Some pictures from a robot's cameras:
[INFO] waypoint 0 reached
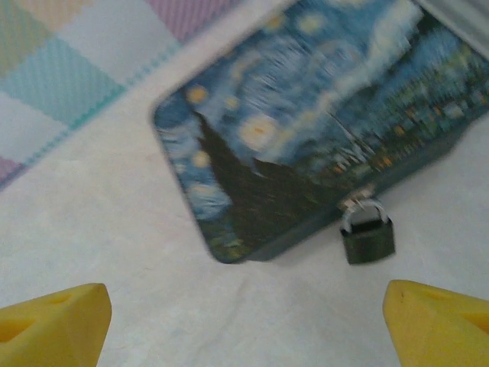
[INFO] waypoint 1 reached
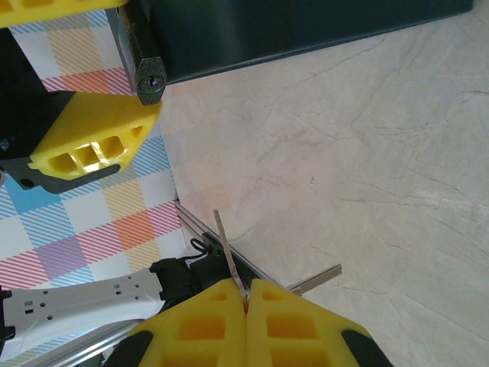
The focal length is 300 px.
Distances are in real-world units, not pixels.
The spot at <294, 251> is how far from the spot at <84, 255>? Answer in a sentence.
distance from the spot at <84, 255> to the spot at <294, 251> is roughly 60.5 cm

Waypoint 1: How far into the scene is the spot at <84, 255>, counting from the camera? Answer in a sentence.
Relative to the camera, the spot at <84, 255> sits at a depth of 73.4 cm.

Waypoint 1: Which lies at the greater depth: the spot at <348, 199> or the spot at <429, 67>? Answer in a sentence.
Looking at the spot at <348, 199> and the spot at <429, 67>, the one further back is the spot at <348, 199>.

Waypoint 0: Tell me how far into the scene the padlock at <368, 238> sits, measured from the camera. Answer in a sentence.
The photo places the padlock at <368, 238> at a depth of 18.7 cm.

